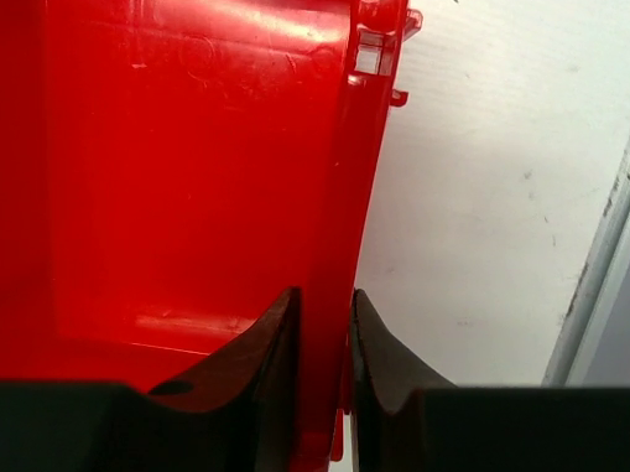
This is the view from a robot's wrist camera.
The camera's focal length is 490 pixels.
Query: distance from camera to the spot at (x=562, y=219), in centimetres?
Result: 21.1 cm.
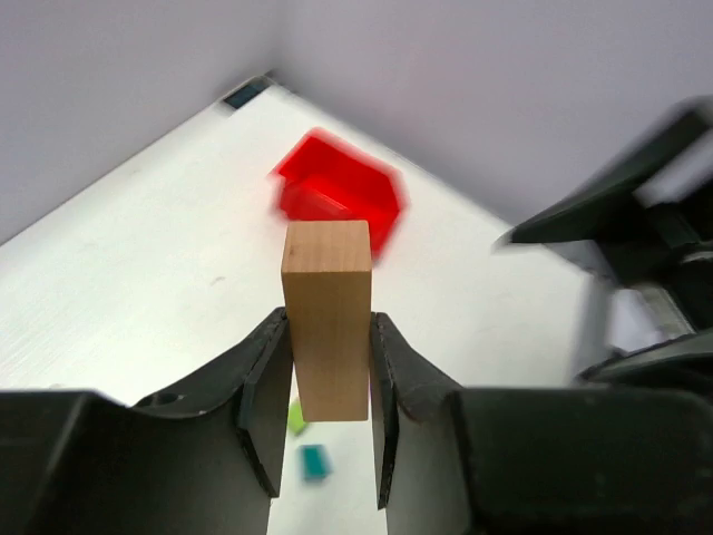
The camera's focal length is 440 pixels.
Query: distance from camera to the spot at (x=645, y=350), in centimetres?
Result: 20.6 cm.
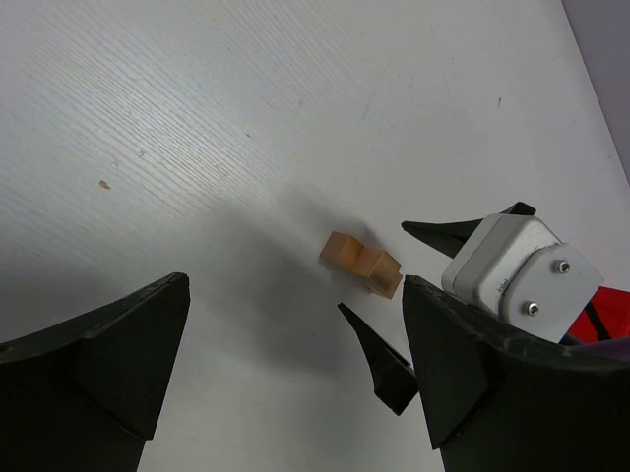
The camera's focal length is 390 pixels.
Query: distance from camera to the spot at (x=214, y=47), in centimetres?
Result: 25.9 cm.
